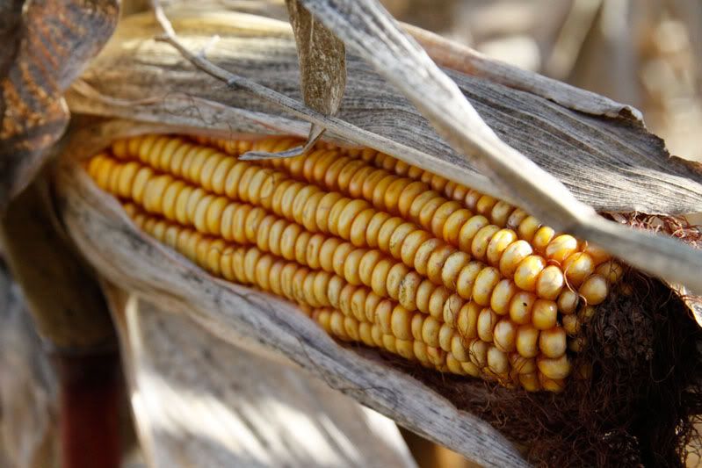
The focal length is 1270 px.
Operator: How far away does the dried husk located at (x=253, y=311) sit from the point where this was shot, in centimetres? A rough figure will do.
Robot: 43 centimetres.
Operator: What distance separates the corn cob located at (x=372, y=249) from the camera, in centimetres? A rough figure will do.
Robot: 40 centimetres.
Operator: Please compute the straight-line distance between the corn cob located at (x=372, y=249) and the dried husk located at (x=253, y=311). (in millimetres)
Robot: 53 millimetres.
